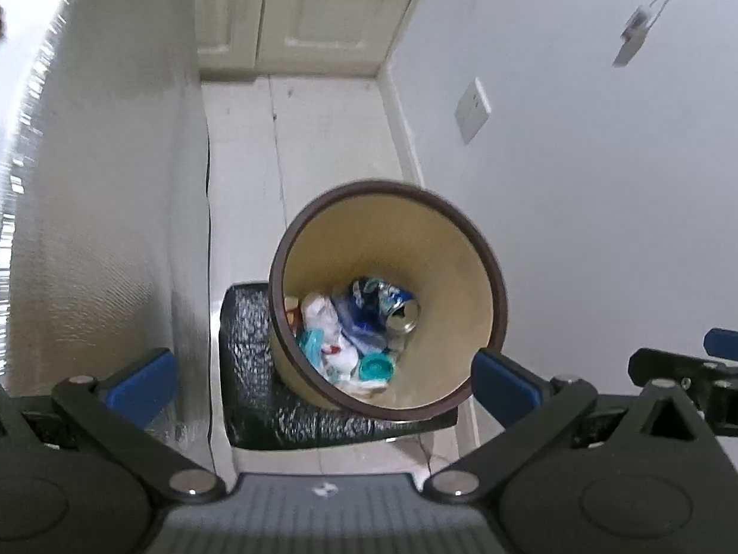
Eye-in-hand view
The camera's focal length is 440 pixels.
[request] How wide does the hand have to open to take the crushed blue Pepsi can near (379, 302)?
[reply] I'd put it at 5.6 centimetres.
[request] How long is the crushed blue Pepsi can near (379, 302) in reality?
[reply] I'd put the crushed blue Pepsi can near (379, 302) at 10.5 centimetres.
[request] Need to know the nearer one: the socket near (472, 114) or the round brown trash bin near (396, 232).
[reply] Going with the round brown trash bin.
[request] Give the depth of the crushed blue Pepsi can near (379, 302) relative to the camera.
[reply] The camera is 58.7 centimetres from the crushed blue Pepsi can near (379, 302).
